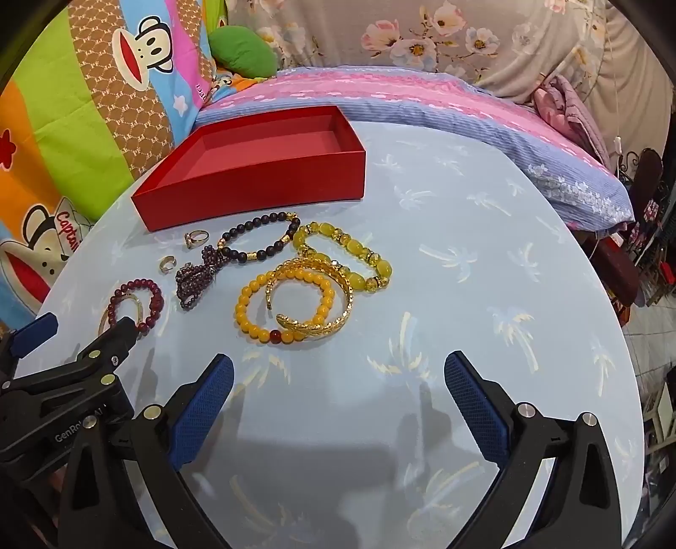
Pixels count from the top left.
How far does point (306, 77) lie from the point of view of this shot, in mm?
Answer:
769 mm.
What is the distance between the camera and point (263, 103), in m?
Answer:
0.473 m.
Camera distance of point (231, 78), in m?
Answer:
0.647 m.
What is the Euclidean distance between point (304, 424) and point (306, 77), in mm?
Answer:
1086 mm.
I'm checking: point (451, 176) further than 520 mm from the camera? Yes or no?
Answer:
No.
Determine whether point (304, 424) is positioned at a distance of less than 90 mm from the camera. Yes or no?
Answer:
No.
